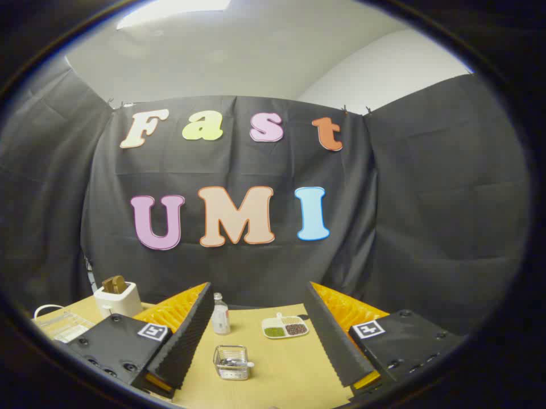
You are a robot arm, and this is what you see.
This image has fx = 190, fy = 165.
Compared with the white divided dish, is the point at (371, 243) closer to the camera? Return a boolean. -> False
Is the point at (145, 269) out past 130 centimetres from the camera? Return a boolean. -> False
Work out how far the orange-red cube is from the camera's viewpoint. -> No orange-red cube in this image
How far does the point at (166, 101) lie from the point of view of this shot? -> Approximately 94.9 centimetres
